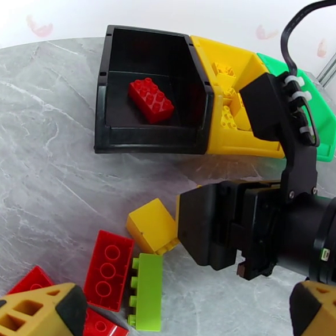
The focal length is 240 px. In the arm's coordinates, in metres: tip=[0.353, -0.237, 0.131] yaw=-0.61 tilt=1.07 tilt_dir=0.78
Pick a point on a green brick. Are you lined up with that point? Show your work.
Green brick: at (146, 291)
Where the gripper would land if it went straight down: (152, 306)
Gap right in the image ≈ -0.005 m
Gap up in the image ≈ 0.012 m
Image right, in the arm's axes = (cos(yaw), sin(yaw)) = (cos(-0.61), sin(-0.61)) = (0.820, -0.573)
Image up, in the arm's axes = (-sin(yaw), cos(yaw)) = (0.573, 0.820)
Move = gap right × image right + gap up × image up = -0.005 × (0.820, -0.573) + 0.012 × (0.573, 0.820) = (0.003, 0.013) m
Target = tip + move = (0.353, -0.237) + (0.003, 0.013) = (0.356, -0.224) m
Length of the move = √(0.003² + 0.013²) = 0.013 m
Lined up (within 0.02 m)? 0.013 < 0.02, so yes
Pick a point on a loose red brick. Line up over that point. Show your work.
Loose red brick: at (108, 270)
Where the gripper would land if it went straight down: (152, 306)
Gap right in the image ≈ -0.036 m
Gap up in the image ≈ 0.027 m
Image right, in the arm's axes = (cos(yaw), sin(yaw)) = (cos(-0.61), sin(-0.61)) = (0.820, -0.573)
Image up, in the arm's axes = (-sin(yaw), cos(yaw)) = (0.573, 0.820)
Move = gap right × image right + gap up × image up = -0.036 × (0.820, -0.573) + 0.027 × (0.573, 0.820) = (-0.014, 0.043) m
Target = tip + move = (0.353, -0.237) + (-0.014, 0.043) = (0.339, -0.194) m
Length of the move = √((-0.014)² + 0.043²) = 0.045 m
Lined up already (within 0.02 m)? 0.045 ≥ 0.02, so no
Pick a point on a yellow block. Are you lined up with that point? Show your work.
Yellow block: at (151, 226)
Where the gripper would land if it went straight down: (152, 306)
Gap right in the image ≈ -0.005 m
Gap up in the image ≈ 0.068 m
Image right, in the arm's axes = (cos(yaw), sin(yaw)) = (cos(-0.61), sin(-0.61)) = (0.820, -0.573)
Image up, in the arm's axes = (-sin(yaw), cos(yaw)) = (0.573, 0.820)
Move = gap right × image right + gap up × image up = -0.005 × (0.820, -0.573) + 0.068 × (0.573, 0.820) = (0.035, 0.059) m
Target = tip + move = (0.353, -0.237) + (0.035, 0.059) = (0.388, -0.178) m
Length of the move = √(0.035² + 0.059²) = 0.069 m
Lined up (within 0.02 m)? 0.069 ≥ 0.02, so no
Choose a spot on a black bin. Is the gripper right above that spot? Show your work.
Black bin: at (139, 141)
Where the gripper would land if it went straight down: (152, 306)
Gap right in the image ≈ -0.026 m
Gap up in the image ≈ 0.152 m
Image right, in the arm's axes = (cos(yaw), sin(yaw)) = (cos(-0.61), sin(-0.61)) = (0.820, -0.573)
Image up, in the arm's axes = (-sin(yaw), cos(yaw)) = (0.573, 0.820)
Move = gap right × image right + gap up × image up = -0.026 × (0.820, -0.573) + 0.152 × (0.573, 0.820) = (0.066, 0.140) m
Target = tip + move = (0.353, -0.237) + (0.066, 0.140) = (0.419, -0.097) m
Length of the move = √(0.066² + 0.140²) = 0.155 m
Lined up (within 0.02 m)? 0.155 ≥ 0.02, so no
